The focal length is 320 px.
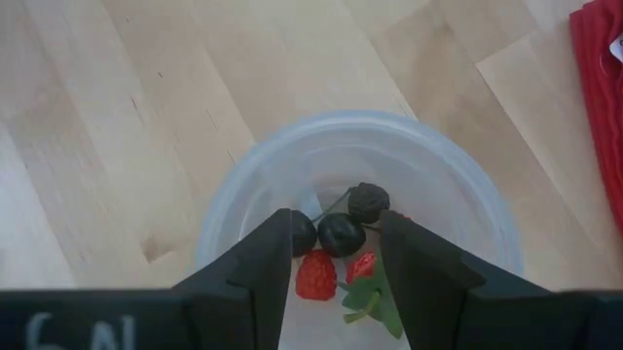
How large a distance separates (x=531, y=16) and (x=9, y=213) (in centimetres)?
35.4

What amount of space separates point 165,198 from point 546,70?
245 mm

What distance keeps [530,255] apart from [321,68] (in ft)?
0.540

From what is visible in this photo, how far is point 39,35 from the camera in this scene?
0.215 metres

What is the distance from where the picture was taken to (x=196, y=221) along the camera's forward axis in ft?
0.633

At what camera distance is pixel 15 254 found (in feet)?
0.654

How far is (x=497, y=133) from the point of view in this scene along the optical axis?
0.186 meters

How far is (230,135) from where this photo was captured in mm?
197

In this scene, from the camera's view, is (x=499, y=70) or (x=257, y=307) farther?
(x=499, y=70)

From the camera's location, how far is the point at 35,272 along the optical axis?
197 mm

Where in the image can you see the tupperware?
(282,177)

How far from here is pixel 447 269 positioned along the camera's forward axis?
2.57 inches

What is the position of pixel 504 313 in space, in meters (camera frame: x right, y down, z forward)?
(0.030, 0.022, 0.048)

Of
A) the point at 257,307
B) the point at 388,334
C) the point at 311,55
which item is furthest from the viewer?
the point at 311,55

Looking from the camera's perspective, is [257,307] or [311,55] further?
[311,55]

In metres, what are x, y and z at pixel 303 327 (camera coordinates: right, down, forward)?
(-0.005, 0.089, 0.182)

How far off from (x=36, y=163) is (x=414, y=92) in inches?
9.76

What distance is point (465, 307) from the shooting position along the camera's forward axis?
0.058 m
